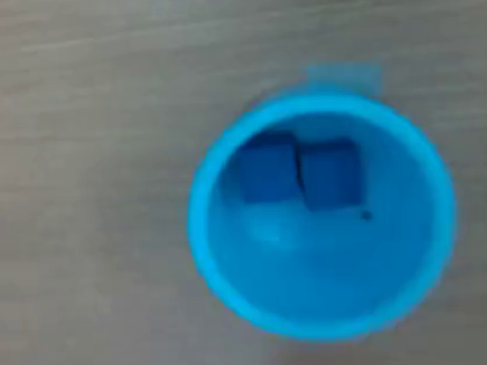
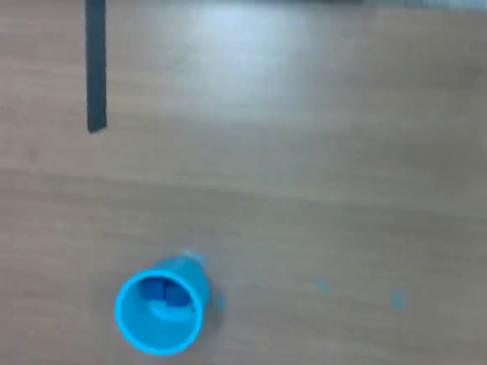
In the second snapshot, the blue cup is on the left.
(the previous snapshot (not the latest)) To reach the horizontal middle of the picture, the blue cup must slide left.
